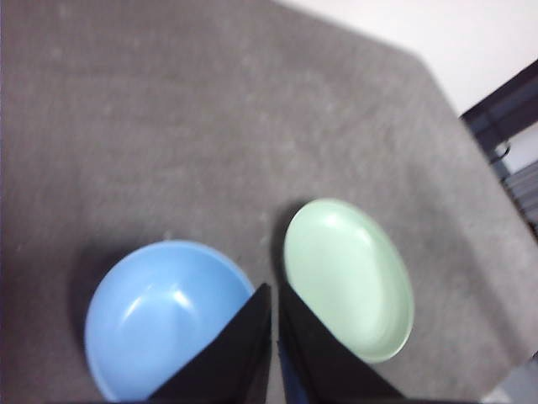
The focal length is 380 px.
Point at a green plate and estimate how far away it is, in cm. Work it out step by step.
Position in the image: (346, 269)
Edge pixels: (297, 212), (406, 339)
Span in pixels = sqrt((406 - 297)^2 + (339 - 212)^2) = 167 px
True span: about 20.0 cm
Depth = focal length * true span / span in pixels = 380 * 20.0 / 167 = 45.5 cm
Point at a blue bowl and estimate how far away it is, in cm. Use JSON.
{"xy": [166, 299], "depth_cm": 33.7}
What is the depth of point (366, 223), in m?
0.531
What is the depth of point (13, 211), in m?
0.310
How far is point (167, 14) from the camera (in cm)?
54.3
